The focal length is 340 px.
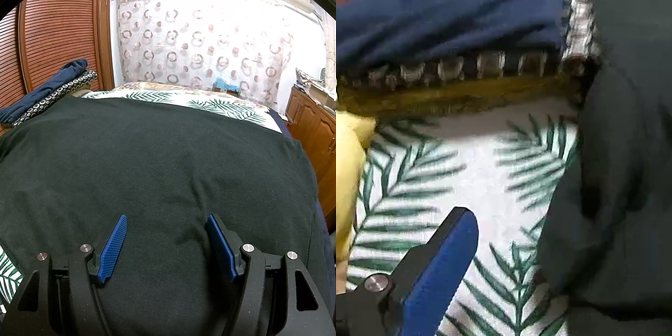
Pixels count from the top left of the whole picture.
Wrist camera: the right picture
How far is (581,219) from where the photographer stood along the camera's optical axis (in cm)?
13.6

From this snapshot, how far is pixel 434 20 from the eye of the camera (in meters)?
0.177

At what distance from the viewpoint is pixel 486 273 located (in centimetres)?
14.7

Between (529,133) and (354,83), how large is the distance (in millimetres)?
108

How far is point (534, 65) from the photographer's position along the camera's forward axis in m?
0.178

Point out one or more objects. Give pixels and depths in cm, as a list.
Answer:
- palm-leaf sheet (475, 182): 17.8 cm

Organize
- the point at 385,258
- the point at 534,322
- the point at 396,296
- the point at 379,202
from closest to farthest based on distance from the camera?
the point at 396,296
the point at 534,322
the point at 385,258
the point at 379,202

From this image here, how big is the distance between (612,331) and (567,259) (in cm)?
3.6

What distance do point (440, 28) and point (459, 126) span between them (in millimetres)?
59

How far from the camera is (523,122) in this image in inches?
7.89

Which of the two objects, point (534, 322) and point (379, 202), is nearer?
point (534, 322)

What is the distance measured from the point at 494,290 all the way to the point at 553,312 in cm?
2.6

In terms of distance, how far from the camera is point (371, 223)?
0.167 meters

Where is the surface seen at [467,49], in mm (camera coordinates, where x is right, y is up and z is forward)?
(-21, 61, 174)

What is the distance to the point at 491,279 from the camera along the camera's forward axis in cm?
14.5

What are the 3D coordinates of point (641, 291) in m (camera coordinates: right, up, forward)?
(0.050, -0.050, 0.121)

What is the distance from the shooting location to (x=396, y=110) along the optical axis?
0.678 feet
